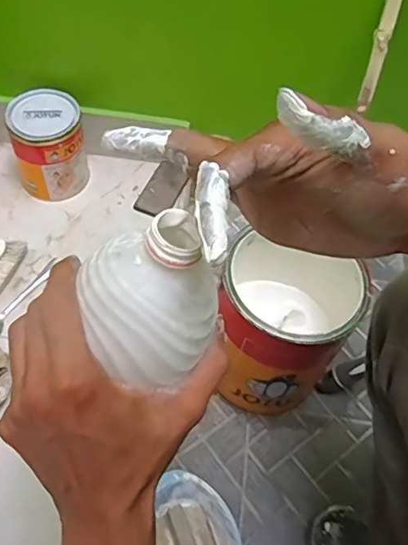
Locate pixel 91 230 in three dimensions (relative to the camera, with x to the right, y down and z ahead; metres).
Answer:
(-0.177, -0.066, 0.842)

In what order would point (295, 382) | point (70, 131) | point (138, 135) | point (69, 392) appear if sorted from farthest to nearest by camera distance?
1. point (70, 131)
2. point (295, 382)
3. point (138, 135)
4. point (69, 392)

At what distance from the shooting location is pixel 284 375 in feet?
2.192

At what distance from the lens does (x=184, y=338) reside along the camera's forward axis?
0.974 ft

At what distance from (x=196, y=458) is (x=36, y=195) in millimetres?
467

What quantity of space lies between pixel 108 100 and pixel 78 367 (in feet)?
2.073

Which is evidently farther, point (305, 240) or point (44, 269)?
point (44, 269)

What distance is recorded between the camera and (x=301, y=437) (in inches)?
30.47

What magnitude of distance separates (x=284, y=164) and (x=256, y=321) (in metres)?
0.347

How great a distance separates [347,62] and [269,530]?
0.637 meters

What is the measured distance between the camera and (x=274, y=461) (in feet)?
2.465

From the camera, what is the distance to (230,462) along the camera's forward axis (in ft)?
2.461

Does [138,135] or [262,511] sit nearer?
[138,135]

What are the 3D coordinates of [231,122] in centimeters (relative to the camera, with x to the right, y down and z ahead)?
(4.3, -23.8, 85.3)

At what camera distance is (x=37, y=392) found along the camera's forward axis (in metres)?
0.283

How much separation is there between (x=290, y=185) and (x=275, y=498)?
1.851 feet

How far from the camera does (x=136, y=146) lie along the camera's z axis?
318 millimetres

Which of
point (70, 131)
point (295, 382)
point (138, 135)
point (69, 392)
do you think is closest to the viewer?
point (69, 392)

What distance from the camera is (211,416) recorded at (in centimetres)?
77.6

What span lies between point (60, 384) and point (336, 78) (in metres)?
0.665

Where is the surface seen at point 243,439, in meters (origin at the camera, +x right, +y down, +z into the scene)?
(0.054, 0.232, 0.770)

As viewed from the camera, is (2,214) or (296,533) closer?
(296,533)

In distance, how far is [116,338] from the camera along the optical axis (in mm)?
289
